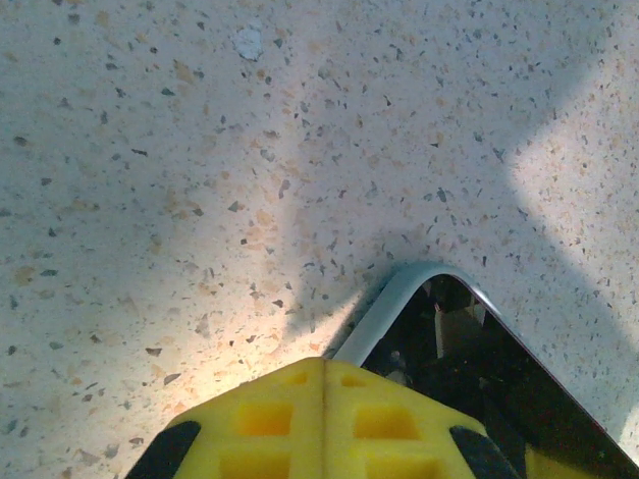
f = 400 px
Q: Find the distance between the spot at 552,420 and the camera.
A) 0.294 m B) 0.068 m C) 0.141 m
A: C
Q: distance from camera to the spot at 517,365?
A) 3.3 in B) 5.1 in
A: B
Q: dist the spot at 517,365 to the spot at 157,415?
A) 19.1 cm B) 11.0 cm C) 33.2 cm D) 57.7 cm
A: B
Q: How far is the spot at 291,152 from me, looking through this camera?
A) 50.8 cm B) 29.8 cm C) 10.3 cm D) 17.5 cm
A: C
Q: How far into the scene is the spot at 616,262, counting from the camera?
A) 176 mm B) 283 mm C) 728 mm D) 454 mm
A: A
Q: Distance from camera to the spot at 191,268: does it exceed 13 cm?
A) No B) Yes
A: A
